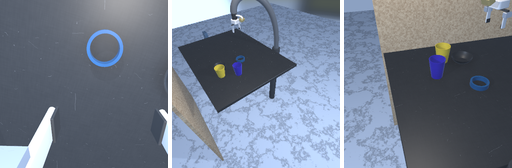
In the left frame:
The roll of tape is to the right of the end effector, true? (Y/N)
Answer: Y
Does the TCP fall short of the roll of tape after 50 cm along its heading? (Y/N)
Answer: N
